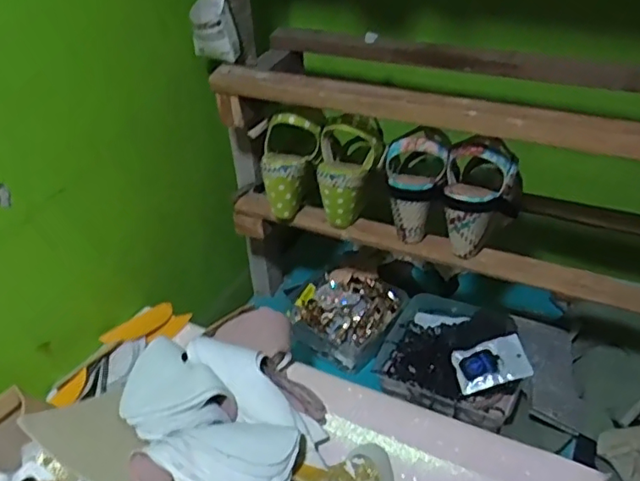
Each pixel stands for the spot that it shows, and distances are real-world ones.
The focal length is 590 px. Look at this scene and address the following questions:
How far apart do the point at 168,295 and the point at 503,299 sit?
569 mm

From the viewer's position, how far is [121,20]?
69.7 cm

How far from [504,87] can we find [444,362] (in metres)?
0.385

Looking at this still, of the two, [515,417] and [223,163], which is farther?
[223,163]

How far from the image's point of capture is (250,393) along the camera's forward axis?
66.2cm

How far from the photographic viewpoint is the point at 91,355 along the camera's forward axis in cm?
75.9

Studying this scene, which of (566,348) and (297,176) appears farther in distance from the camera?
(566,348)

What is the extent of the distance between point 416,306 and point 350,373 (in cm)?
15.3

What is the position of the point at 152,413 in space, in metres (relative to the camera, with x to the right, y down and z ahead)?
(-0.182, 0.188, 0.645)

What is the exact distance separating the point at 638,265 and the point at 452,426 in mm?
473

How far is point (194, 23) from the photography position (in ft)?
2.401

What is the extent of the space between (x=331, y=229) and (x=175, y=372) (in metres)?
0.277

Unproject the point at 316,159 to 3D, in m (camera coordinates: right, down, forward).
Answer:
(-0.005, -0.114, 0.837)

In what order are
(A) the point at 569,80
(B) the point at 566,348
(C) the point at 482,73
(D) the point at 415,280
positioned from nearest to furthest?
1. (A) the point at 569,80
2. (C) the point at 482,73
3. (B) the point at 566,348
4. (D) the point at 415,280

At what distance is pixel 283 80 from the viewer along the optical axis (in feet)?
2.347

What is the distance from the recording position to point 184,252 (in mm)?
906

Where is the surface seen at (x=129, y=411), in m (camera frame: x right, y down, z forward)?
(-0.212, 0.191, 0.659)

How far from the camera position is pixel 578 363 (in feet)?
2.788

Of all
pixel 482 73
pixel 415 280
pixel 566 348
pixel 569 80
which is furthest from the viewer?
pixel 415 280

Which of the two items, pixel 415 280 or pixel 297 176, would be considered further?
pixel 415 280

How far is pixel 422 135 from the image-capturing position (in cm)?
71.9

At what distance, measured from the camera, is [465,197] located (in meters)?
0.681

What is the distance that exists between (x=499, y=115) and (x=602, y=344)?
0.427 meters
